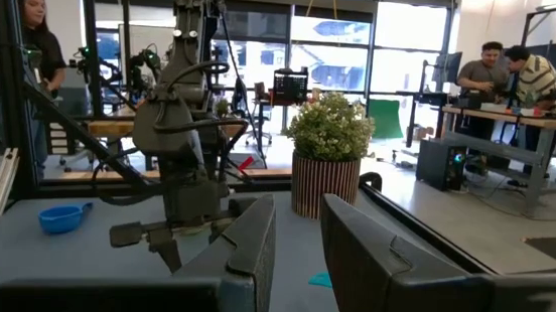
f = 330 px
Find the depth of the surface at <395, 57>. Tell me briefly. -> Roughly 424.9 cm.
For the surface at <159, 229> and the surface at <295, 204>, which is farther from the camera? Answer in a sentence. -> I'd go with the surface at <295, 204>.
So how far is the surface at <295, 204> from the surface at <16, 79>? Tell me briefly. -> Somewhere around 56.4 cm.
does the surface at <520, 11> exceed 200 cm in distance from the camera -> yes
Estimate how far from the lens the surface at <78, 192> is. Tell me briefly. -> Somewhere near 66.5 cm.
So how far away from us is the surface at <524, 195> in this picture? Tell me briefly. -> 306.8 cm or so.
